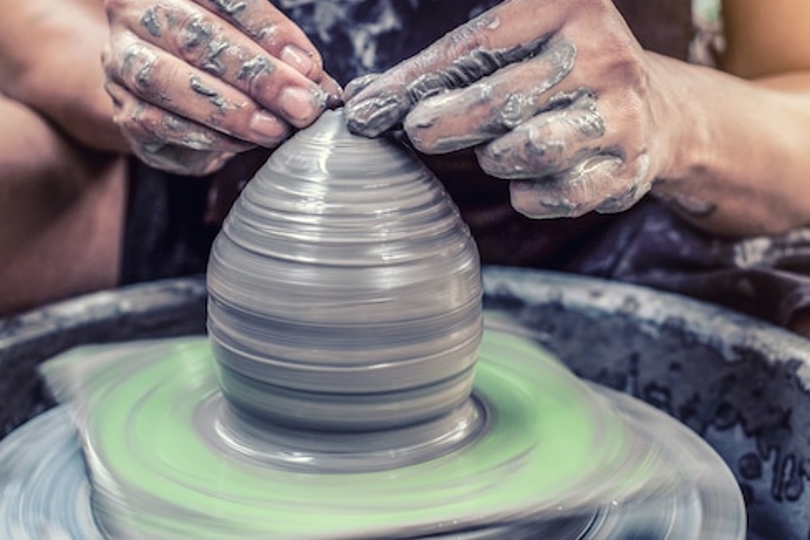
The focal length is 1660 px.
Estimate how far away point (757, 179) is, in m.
0.87
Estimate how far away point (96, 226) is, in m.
0.99
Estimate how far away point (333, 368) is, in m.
0.70
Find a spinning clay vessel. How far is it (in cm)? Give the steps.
Position in the image: (343, 290)
Opposite edges: (323, 115), (360, 429)
Apparent size = sqrt((360 - 323)^2 + (429 - 115)^2) = 316 px
Real size ≈ 13.5 cm
Distance = focal length * real size / apparent size = 1660 * 13.5 / 316 = 70.9 cm
